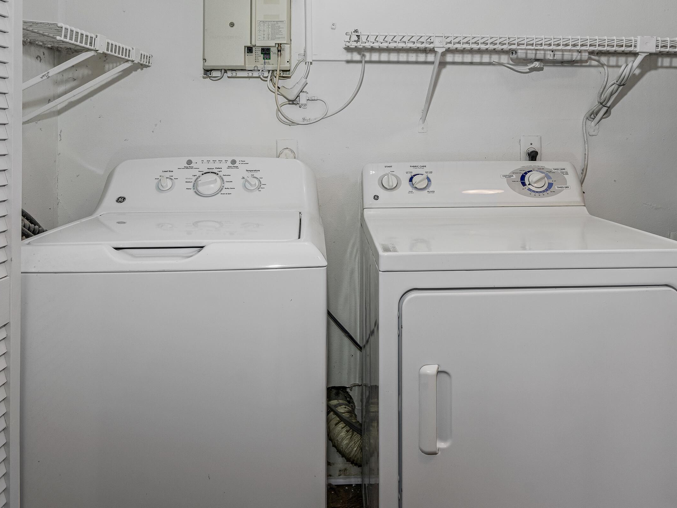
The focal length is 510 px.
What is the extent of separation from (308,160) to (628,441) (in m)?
1.25

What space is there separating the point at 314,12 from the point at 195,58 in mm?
442

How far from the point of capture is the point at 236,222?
132 centimetres

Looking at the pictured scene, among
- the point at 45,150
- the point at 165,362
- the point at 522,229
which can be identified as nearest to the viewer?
the point at 165,362

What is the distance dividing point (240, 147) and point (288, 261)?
88cm

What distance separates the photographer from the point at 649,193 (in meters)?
1.86

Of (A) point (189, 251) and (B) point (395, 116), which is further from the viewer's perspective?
(B) point (395, 116)

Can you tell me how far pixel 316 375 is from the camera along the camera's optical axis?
1.07 meters

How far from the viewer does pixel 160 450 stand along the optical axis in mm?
1069

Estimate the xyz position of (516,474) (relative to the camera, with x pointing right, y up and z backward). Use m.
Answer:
(0.38, -0.47, -1.09)

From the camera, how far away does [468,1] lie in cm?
177

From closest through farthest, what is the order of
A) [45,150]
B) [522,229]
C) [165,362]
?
[165,362] < [522,229] < [45,150]

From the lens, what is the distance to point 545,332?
42.2 inches

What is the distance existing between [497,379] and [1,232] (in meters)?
1.07

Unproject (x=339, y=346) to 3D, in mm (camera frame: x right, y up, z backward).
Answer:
(3, -337, -1854)

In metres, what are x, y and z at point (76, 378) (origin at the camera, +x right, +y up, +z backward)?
(-0.54, -0.26, -1.05)

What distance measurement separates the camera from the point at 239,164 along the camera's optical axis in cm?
160

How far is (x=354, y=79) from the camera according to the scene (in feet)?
5.84

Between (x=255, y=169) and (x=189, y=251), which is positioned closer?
(x=189, y=251)

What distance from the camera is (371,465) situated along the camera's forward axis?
1369mm

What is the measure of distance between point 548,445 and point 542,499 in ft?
0.40

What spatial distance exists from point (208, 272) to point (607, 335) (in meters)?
0.85

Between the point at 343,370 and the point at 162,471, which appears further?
the point at 343,370
